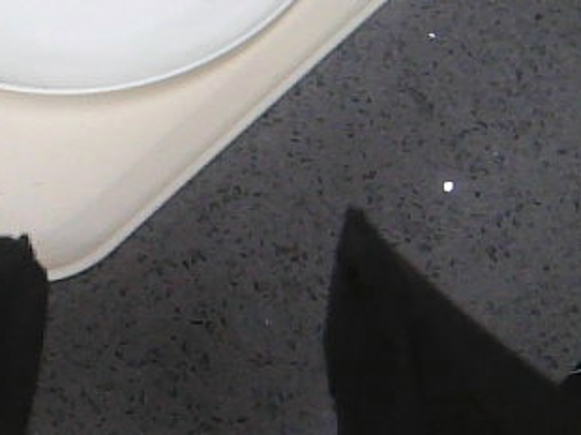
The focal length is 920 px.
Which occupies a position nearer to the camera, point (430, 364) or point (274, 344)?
point (430, 364)

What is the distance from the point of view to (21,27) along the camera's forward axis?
0.287 meters

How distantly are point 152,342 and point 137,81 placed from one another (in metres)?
0.077

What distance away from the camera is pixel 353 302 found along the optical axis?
11.4cm

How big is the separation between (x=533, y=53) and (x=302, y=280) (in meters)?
0.105

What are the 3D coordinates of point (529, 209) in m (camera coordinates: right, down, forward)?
(0.070, -0.003, 0.286)

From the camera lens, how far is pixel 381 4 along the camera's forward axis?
11.81 inches

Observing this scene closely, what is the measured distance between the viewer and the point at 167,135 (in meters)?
0.283

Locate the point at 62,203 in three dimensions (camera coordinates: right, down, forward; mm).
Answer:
(-69, -4, 275)

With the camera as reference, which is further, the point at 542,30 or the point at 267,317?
the point at 542,30

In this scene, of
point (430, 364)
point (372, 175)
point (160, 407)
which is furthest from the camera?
point (372, 175)

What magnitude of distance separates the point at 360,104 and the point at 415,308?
7.69 inches

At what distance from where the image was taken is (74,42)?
0.287m

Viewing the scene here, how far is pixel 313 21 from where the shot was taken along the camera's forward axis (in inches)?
11.62

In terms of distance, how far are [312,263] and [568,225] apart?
7.6 cm

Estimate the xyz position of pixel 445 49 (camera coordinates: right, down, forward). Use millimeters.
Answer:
(50, -54, 298)

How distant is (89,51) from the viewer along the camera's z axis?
28.5 centimetres

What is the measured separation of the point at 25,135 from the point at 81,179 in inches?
0.92

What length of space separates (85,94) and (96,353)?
8.0cm

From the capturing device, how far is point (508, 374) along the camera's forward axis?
0.297ft

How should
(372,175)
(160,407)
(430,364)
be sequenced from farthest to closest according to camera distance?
1. (372,175)
2. (160,407)
3. (430,364)

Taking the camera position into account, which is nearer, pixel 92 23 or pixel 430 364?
pixel 430 364

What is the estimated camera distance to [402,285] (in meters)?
0.107
